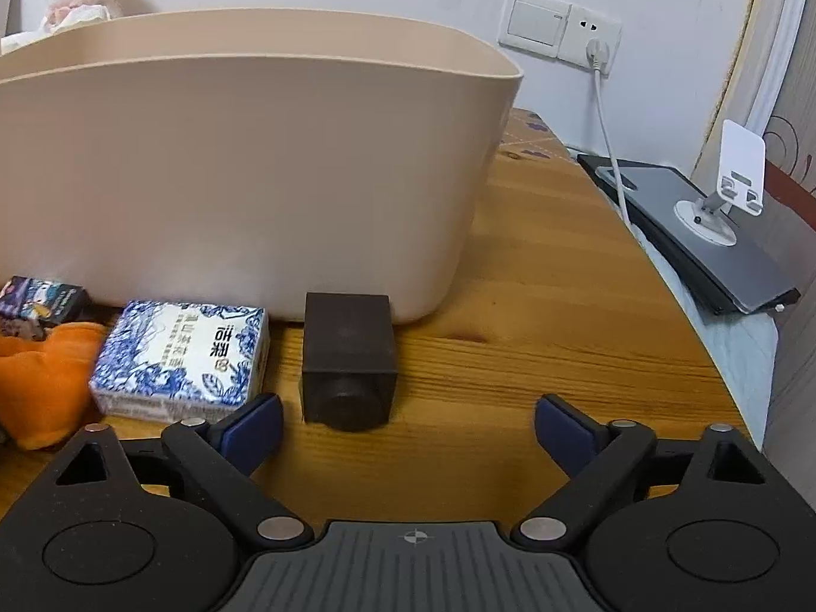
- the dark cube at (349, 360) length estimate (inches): 2.0
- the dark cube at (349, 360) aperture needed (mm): 32
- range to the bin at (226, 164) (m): 0.129
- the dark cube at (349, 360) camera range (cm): 14.6
